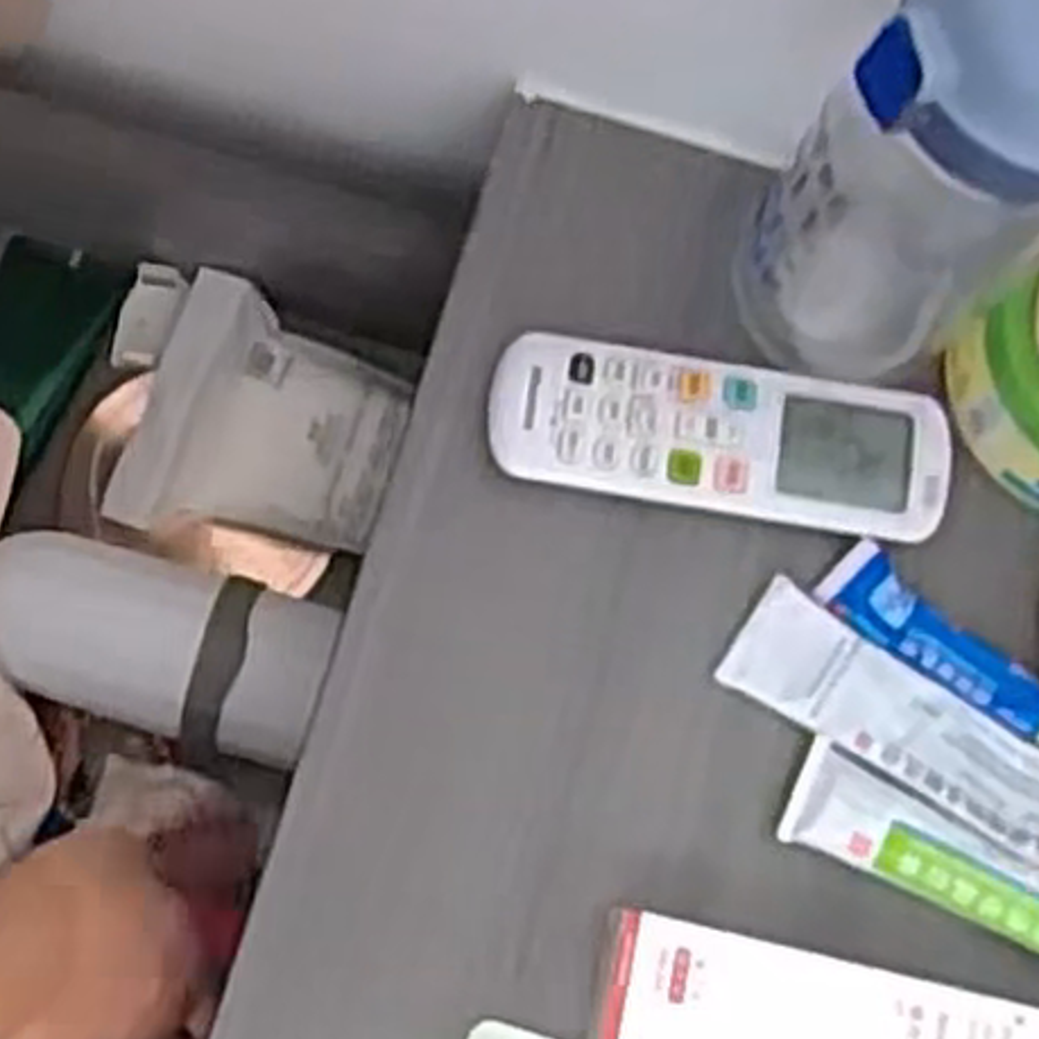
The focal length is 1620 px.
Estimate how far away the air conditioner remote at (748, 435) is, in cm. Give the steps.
Opposite edges: (485, 402), (952, 480)
True size ≈ 15.0 cm
Apparent size = √((952 - 485)² + (480 - 402)²) = 473 px
Depth = focal length · true size / apparent size = 1620 · 15.0 / 473 = 51.4 cm
